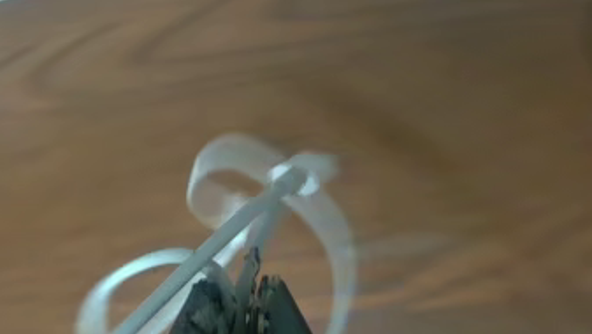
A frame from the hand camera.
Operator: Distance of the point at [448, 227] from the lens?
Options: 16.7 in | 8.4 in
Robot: 16.7 in
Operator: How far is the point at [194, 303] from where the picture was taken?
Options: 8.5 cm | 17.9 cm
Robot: 8.5 cm
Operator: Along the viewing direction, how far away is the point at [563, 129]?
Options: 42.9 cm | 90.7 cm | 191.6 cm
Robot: 42.9 cm
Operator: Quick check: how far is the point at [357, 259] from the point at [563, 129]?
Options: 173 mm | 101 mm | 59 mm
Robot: 173 mm
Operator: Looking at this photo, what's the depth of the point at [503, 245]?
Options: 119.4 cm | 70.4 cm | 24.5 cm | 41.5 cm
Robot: 41.5 cm
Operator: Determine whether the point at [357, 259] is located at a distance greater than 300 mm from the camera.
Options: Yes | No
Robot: Yes
